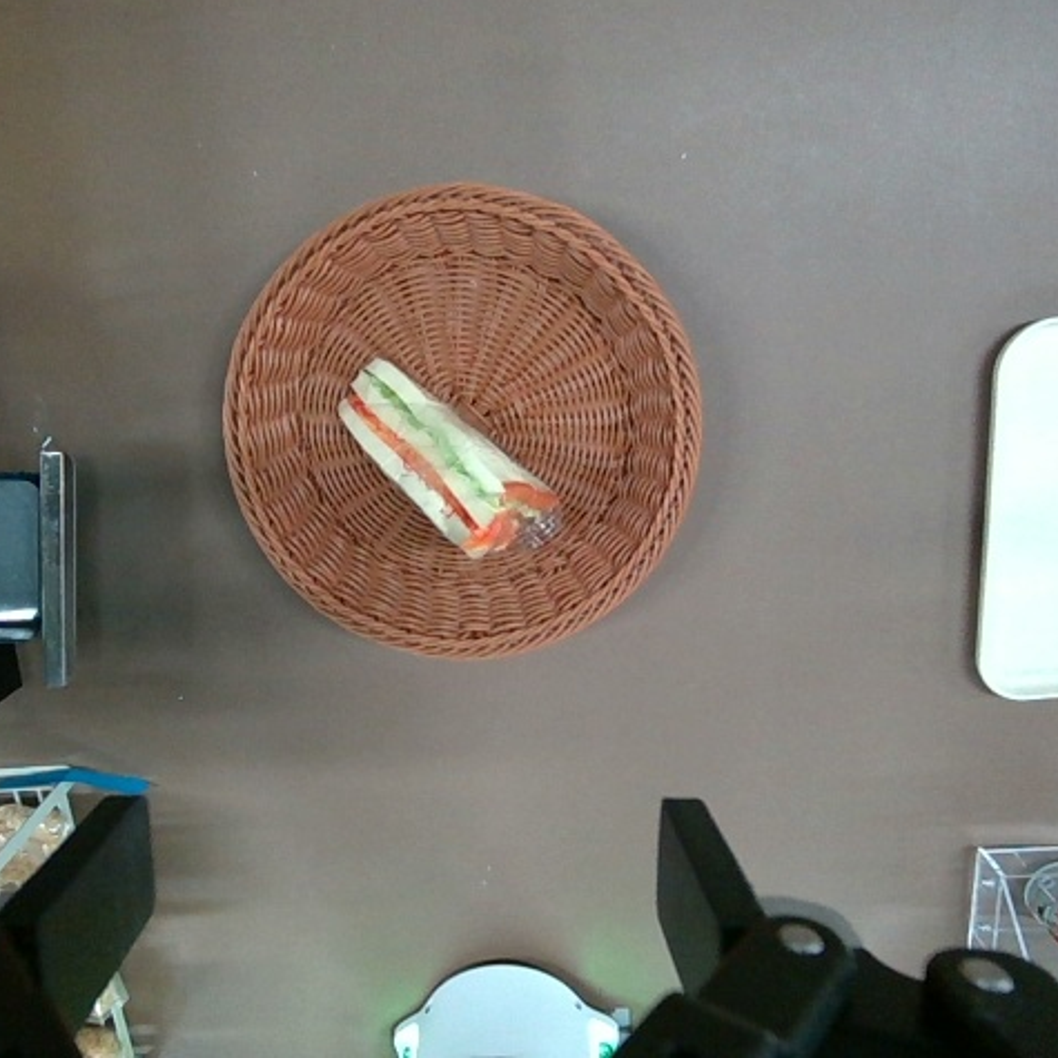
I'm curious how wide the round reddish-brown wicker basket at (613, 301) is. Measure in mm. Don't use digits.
two hundred ninety-two millimetres
